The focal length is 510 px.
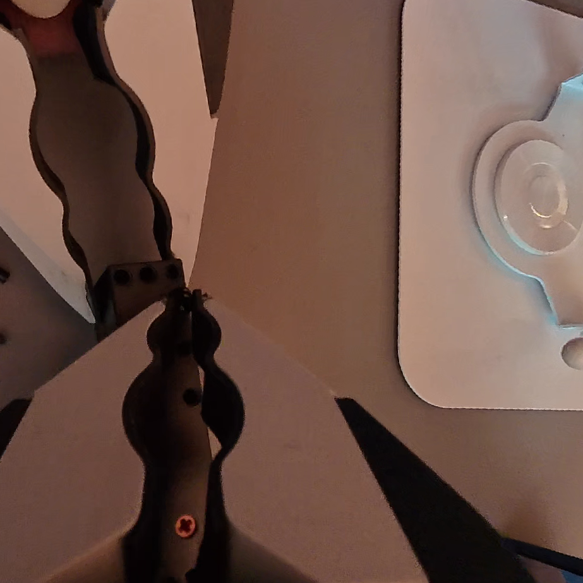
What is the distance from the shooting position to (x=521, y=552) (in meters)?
0.27

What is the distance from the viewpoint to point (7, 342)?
17.8 centimetres

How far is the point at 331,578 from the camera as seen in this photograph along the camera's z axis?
0.06 metres

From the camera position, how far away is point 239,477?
76mm

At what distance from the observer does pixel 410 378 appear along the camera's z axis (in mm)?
267

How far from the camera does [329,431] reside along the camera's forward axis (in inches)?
3.47

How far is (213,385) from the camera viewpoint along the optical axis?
0.10 m
